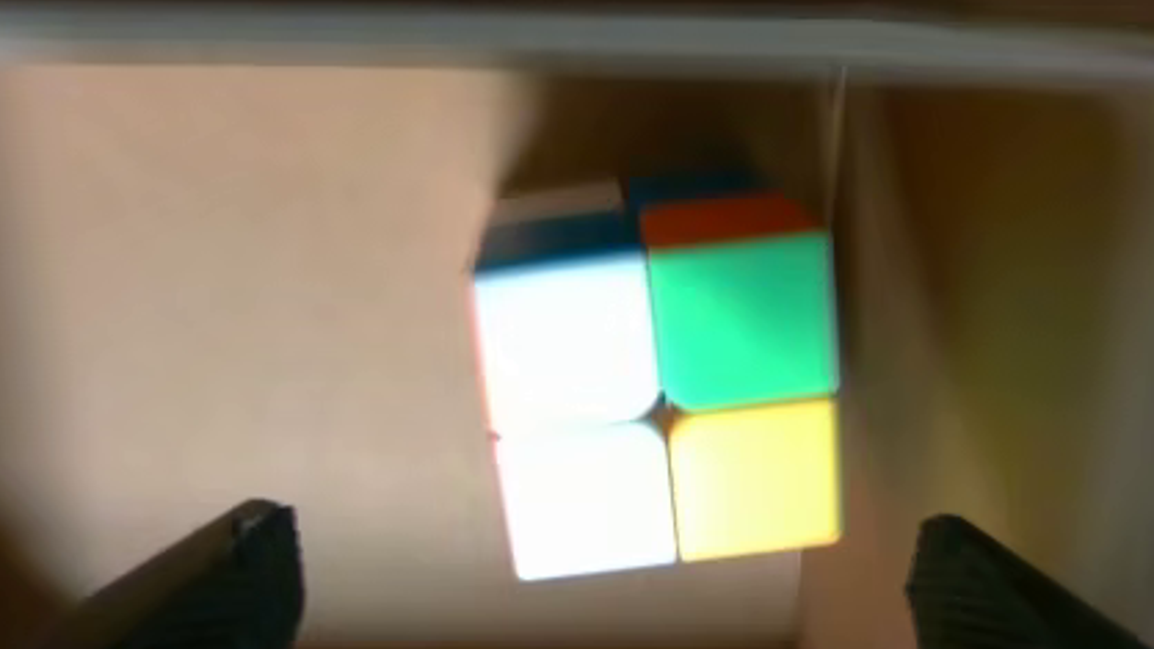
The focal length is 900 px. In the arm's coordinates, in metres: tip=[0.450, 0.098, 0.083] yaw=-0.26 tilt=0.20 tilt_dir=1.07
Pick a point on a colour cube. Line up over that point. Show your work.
Colour cube: at (652, 283)
Going straight down, the gripper lands at: (587, 430)
Offset right in the image ≈ 0.010 m
Offset up in the image ≈ 0.022 m
Image right, in the arm's axes = (cos(yaw), sin(yaw)) = (cos(-0.26), sin(-0.26)) = (0.966, -0.257)
Image up, in the arm's axes = (-sin(yaw), cos(yaw)) = (0.257, 0.966)
Move = offset right × image right + offset up × image up = 0.010 × (0.966, -0.257) + 0.022 × (0.257, 0.966) = (0.015, 0.019) m
Target = tip + move = (0.450, 0.098) + (0.015, 0.019) = (0.465, 0.117) m
Distance to move = √(0.015² + 0.019²) = 0.024 m
Lined up already (within 0.02 m)? 0.024 ≥ 0.02, so no
